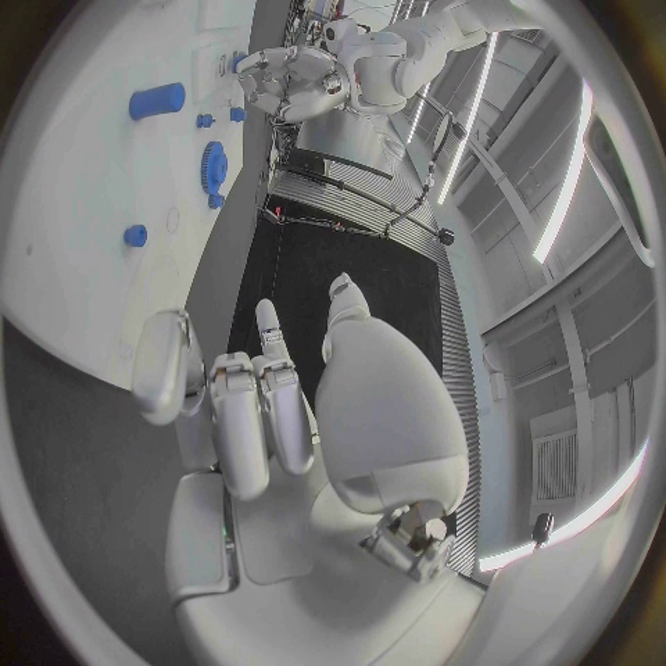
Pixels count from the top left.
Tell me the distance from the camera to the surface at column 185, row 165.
14.2 cm
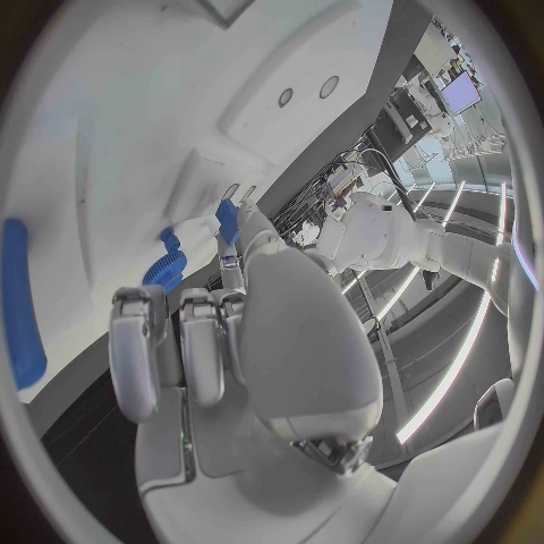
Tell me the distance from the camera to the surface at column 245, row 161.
12.1 cm
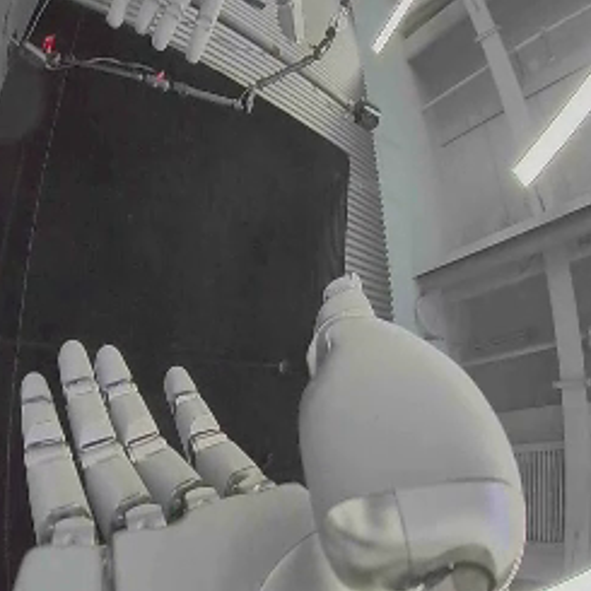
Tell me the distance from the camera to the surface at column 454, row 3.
264.1 cm
